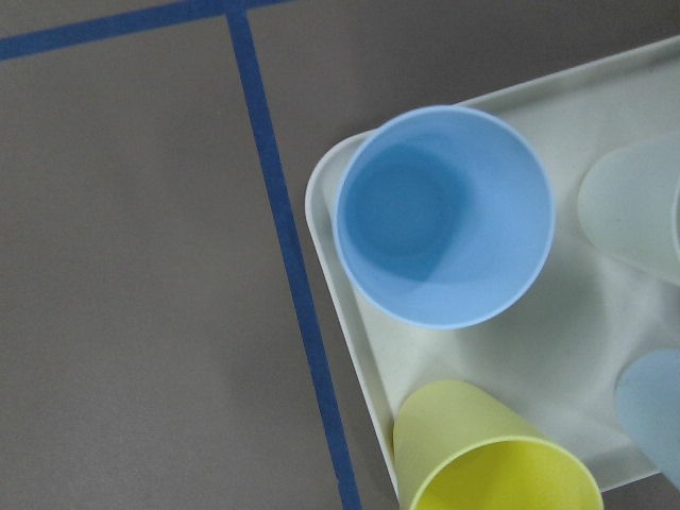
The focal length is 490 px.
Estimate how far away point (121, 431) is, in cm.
25.6
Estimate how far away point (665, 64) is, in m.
0.245
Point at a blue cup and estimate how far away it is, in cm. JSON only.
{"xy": [444, 217], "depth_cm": 24.6}
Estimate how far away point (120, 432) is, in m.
0.256
